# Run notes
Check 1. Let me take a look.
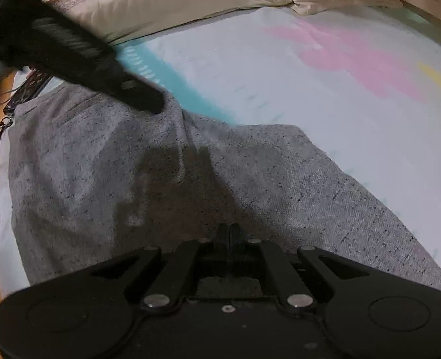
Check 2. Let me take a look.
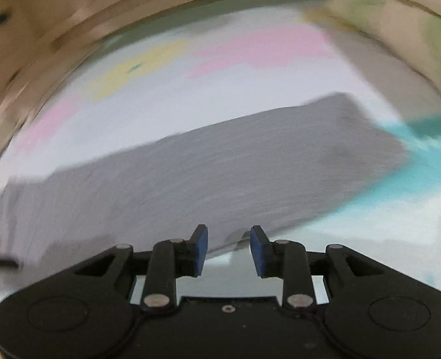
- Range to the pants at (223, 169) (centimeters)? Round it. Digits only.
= 27
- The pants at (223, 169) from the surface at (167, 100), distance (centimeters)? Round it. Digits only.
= 26
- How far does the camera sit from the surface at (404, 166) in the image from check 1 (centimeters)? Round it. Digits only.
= 21
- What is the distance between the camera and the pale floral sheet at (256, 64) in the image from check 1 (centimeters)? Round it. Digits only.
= 32
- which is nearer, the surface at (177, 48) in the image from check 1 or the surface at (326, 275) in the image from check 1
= surface at (326, 275) in the image from check 1
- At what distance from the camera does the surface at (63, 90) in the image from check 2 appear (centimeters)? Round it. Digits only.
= 82
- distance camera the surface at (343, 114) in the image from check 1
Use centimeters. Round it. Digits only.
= 25
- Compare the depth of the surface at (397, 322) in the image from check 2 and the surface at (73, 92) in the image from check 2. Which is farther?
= surface at (73, 92) in the image from check 2
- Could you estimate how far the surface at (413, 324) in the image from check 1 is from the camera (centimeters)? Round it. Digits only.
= 4
